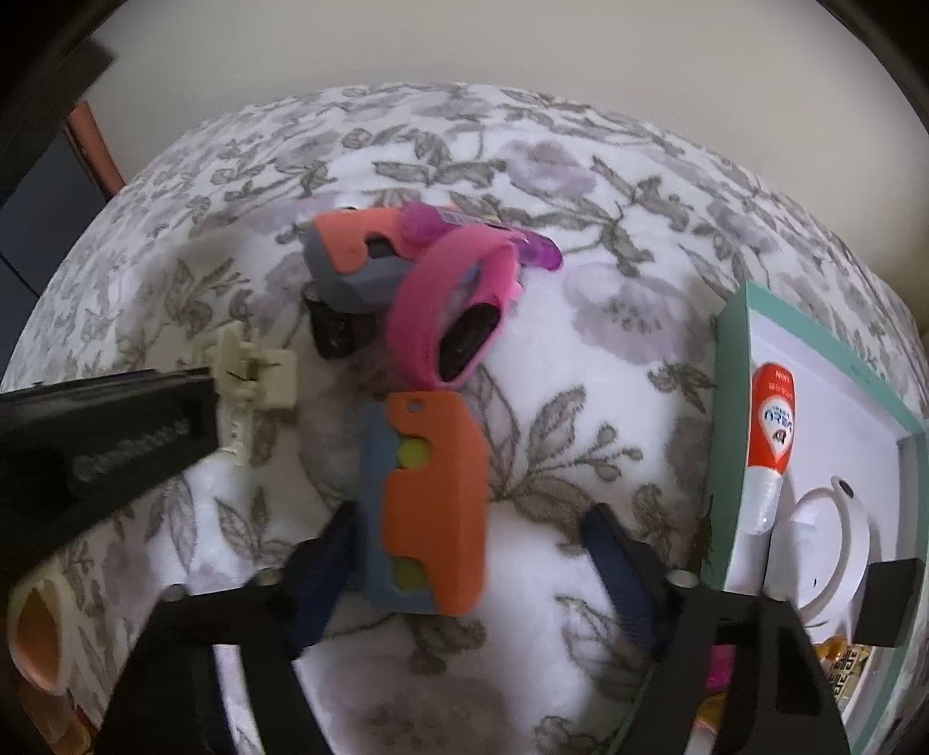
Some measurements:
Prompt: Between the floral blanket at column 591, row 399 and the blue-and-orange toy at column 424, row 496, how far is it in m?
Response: From the blue-and-orange toy at column 424, row 496 to the floral blanket at column 591, row 399 it is 0.077 metres.

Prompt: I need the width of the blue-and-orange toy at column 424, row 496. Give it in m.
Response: Measured across, the blue-and-orange toy at column 424, row 496 comes to 0.040 metres.

